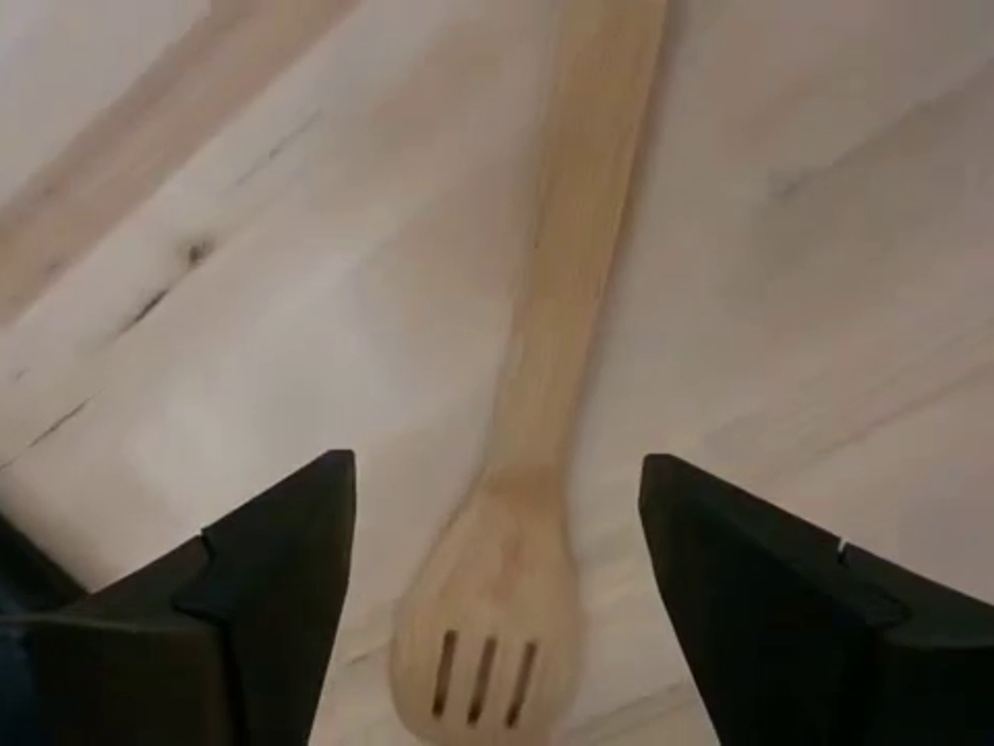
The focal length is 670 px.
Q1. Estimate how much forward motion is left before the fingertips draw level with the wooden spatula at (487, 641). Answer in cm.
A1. 8.5 cm

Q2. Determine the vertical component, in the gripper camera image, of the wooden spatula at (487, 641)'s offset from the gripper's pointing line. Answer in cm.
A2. down 10.4 cm

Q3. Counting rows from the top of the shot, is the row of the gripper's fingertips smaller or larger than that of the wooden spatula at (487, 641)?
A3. smaller

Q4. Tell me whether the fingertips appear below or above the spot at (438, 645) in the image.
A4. above

